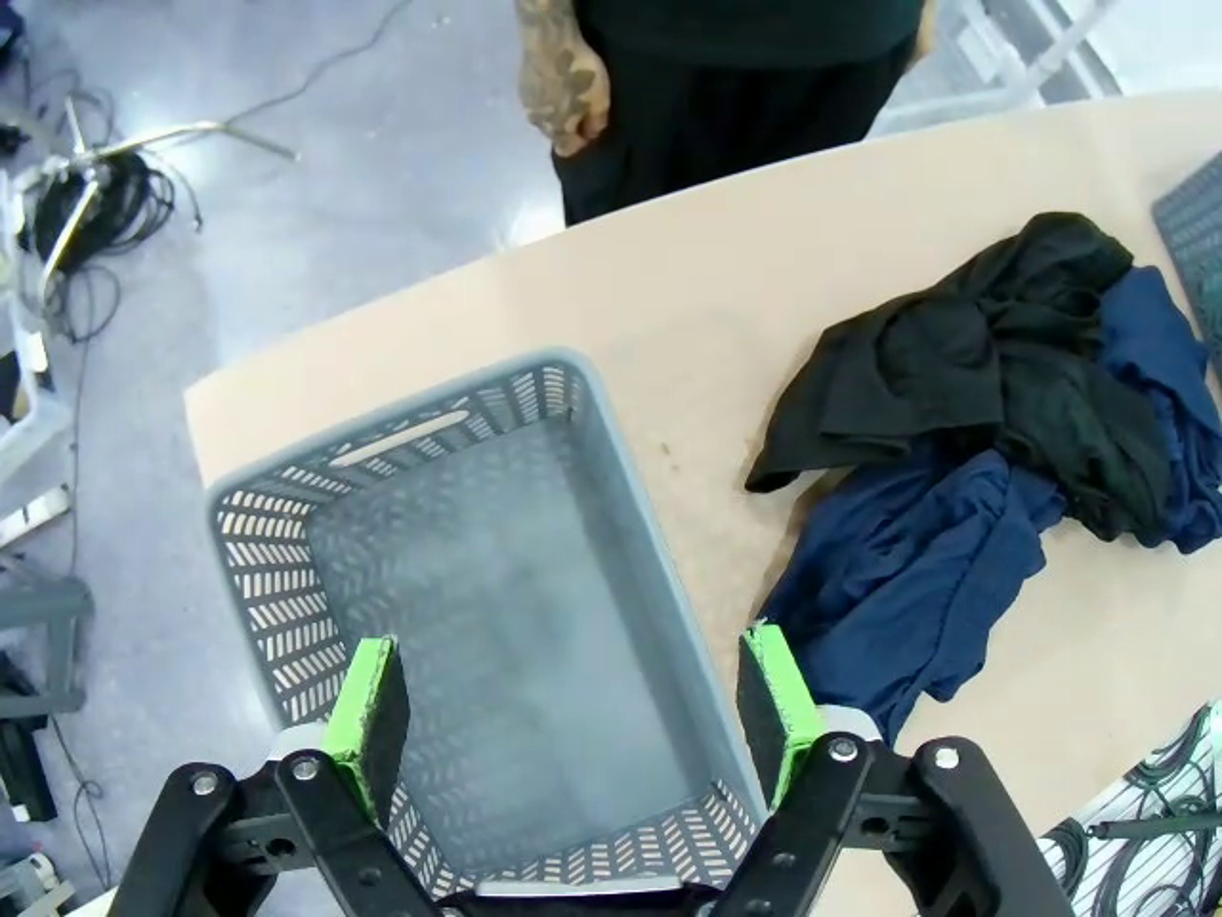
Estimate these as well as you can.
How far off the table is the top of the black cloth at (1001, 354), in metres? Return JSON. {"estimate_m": 0.106}
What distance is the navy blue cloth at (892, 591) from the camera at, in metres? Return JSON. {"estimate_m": 0.365}
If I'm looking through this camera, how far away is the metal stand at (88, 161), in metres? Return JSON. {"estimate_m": 1.154}
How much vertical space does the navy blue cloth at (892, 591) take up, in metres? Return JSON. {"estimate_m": 0.106}
